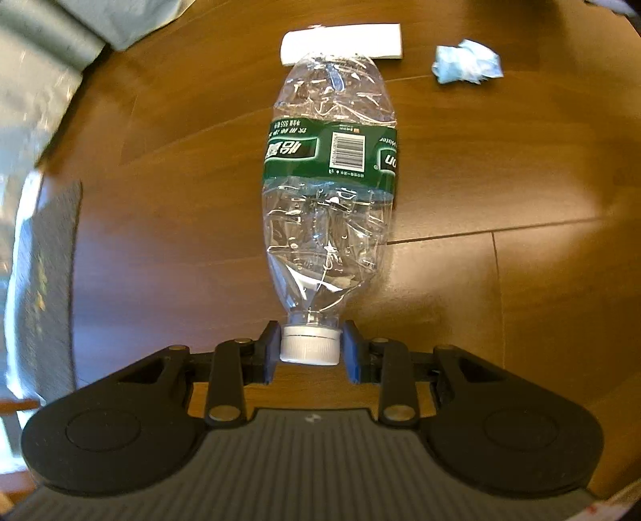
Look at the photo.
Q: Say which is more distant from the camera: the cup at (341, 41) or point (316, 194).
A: The cup at (341, 41)
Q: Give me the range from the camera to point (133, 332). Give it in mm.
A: 285 millimeters
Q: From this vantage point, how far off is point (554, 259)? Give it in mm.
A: 173 millimeters
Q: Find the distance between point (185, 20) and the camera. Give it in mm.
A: 382 millimeters
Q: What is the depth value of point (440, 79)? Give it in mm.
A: 210 millimeters
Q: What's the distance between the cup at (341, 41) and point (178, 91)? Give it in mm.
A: 234 millimeters
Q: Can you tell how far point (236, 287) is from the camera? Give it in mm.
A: 249 millimeters
